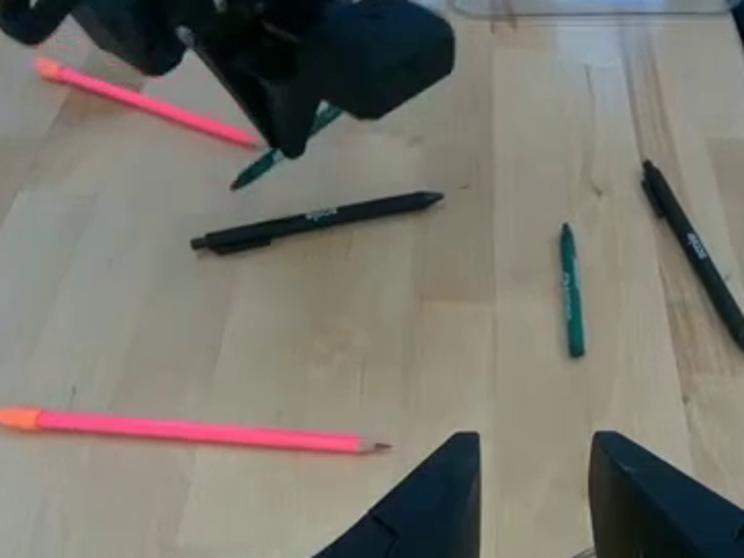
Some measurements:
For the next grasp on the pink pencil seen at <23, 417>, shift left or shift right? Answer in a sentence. To grasp the pink pencil seen at <23, 417>, the jaws have to slide left.
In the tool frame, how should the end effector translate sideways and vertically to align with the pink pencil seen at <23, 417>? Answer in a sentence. To line the gripper up with the pink pencil seen at <23, 417> in its own frame, it should move 0.225 m to the left and 0.078 m down.
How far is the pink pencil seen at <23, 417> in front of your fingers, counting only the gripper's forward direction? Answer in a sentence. Ignoring sideways offset, the pink pencil seen at <23, 417> is ahead of the fingertips along the tool axis by 0.187 m.
